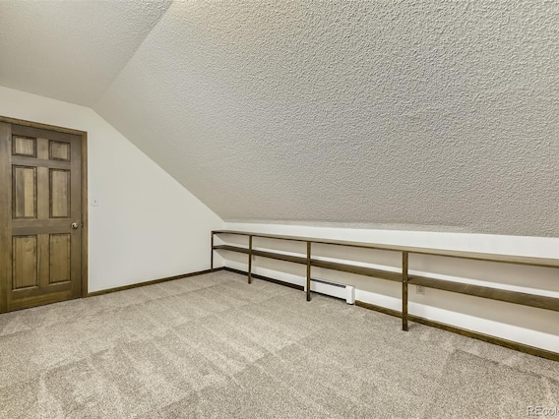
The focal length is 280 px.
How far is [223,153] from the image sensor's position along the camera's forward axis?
9.85ft

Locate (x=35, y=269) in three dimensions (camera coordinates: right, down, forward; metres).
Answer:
(-2.68, 0.66, 3.06)

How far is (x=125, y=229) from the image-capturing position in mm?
3708

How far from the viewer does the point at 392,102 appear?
1.70 metres

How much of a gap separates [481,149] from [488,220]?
80cm

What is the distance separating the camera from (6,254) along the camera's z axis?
2.86 metres

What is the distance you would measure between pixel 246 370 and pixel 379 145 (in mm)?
1803

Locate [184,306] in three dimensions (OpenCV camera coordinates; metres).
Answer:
(-1.05, 1.07, 3.11)

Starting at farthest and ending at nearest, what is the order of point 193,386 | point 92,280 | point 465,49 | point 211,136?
point 92,280, point 211,136, point 193,386, point 465,49

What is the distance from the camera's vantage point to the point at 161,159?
380cm

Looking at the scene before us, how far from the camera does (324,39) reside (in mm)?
1557

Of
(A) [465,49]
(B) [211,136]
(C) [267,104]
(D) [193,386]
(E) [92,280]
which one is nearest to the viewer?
(A) [465,49]

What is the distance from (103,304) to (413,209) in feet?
11.2

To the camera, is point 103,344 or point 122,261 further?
point 122,261

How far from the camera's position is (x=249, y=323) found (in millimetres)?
2674

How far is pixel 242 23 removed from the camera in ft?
5.50

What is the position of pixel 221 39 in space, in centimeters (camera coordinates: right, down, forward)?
(-38, -110, 183)

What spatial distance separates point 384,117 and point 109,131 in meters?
3.35

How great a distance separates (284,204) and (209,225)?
1831mm

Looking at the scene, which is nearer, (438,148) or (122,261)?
(438,148)

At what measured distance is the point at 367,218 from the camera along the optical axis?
295 cm

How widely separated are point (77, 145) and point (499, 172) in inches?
162

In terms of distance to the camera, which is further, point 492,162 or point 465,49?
point 492,162
